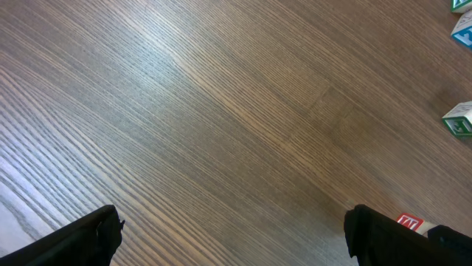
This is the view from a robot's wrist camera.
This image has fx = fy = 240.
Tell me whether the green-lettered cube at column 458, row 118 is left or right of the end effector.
Right.
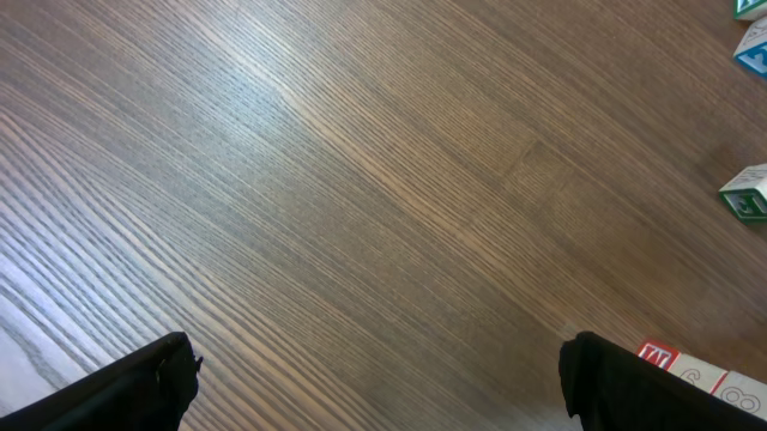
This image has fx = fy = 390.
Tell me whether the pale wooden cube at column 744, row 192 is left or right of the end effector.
Right.
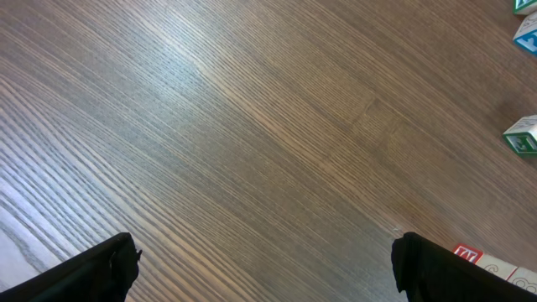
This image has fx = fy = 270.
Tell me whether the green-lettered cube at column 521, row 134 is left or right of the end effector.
Right.
